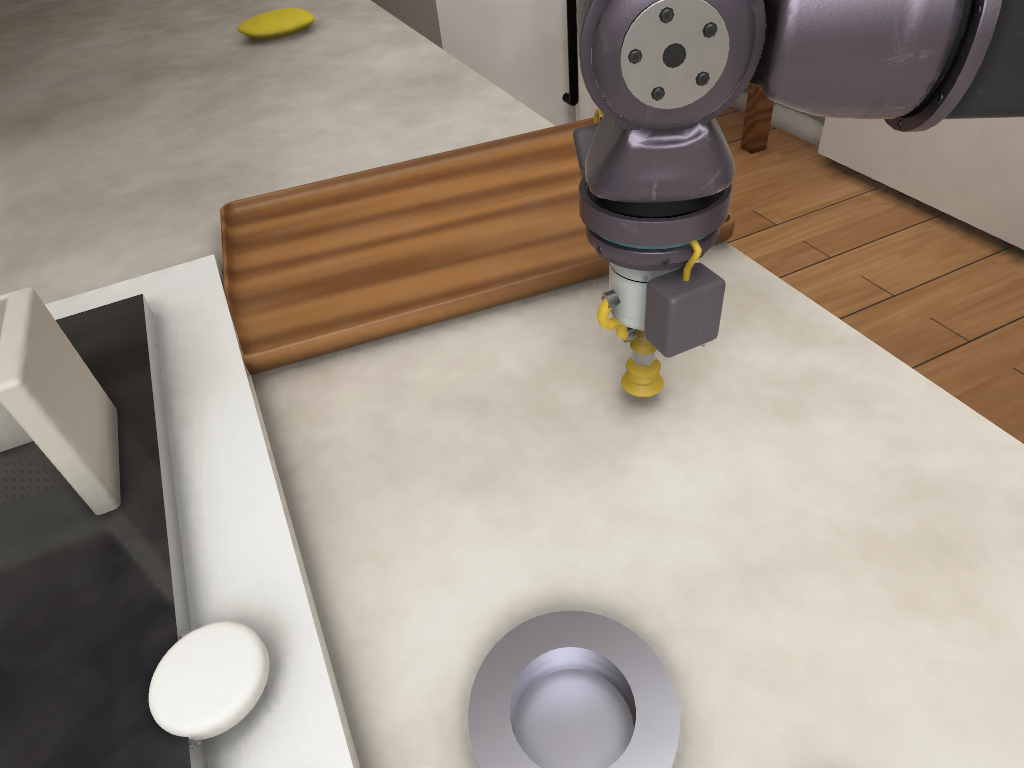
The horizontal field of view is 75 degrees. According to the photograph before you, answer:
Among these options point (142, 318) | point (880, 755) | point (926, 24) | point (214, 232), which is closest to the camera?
point (926, 24)

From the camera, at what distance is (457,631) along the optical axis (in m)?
0.305

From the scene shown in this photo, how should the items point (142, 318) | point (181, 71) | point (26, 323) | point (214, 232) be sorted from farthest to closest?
point (181, 71), point (214, 232), point (142, 318), point (26, 323)

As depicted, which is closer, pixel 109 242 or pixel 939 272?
pixel 109 242

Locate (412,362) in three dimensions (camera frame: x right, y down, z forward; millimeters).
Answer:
(-66, -14, 446)

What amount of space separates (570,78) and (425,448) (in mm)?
2126

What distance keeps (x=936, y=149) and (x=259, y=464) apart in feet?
7.849

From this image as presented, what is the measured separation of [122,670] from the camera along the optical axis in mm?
268

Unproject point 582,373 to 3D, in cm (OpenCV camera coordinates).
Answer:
(4.4, -0.7, 42.4)

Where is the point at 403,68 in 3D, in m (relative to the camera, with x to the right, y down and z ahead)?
(-0.144, -0.419, 0.894)

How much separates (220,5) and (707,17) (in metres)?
1.330

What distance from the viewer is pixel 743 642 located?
289 mm

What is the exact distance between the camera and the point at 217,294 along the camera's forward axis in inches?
19.50

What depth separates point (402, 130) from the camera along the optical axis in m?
0.739

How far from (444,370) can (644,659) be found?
229 mm

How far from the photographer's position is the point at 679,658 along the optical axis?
0.940ft

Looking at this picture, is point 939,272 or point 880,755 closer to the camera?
point 880,755

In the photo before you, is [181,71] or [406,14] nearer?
[181,71]

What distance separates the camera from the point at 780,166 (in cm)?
255.4

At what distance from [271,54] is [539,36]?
1453 millimetres

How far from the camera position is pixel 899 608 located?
0.294m

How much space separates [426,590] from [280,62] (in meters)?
0.899

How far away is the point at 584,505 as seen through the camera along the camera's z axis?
0.349 metres
